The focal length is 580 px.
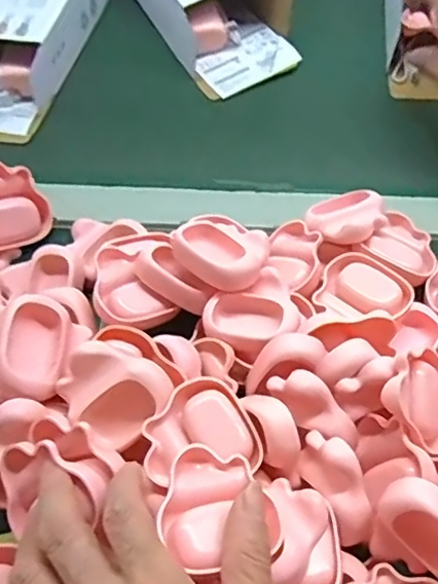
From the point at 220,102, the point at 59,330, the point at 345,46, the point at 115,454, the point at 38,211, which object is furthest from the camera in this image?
the point at 345,46

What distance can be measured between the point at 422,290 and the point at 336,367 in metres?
0.12

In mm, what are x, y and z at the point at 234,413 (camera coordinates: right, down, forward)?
(10, 70, 327)

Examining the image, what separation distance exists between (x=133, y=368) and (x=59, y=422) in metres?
0.05

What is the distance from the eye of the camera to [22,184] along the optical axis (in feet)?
1.52

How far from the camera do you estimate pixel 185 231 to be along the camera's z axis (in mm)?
404

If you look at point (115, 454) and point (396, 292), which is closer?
point (115, 454)

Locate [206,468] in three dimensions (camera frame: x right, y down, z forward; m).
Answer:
(-0.006, 0.090, 0.286)

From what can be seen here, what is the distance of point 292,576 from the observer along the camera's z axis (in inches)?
10.41

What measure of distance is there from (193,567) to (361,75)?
1.800 feet

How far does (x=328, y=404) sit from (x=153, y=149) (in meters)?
0.30

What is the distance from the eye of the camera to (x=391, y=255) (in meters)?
0.41

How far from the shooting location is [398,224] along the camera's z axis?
0.44 meters

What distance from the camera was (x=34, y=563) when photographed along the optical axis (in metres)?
0.25

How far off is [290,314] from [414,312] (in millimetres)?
92

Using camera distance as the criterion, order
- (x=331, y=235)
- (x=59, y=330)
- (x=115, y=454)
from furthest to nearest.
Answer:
1. (x=331, y=235)
2. (x=59, y=330)
3. (x=115, y=454)

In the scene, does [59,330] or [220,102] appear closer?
[59,330]

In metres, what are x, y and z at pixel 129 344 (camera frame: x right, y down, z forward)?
(-0.052, 0.033, 0.349)

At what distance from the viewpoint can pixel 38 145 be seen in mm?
546

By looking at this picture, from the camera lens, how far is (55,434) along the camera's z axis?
0.31 metres

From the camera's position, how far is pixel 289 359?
336mm

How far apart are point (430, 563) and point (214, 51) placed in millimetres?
495
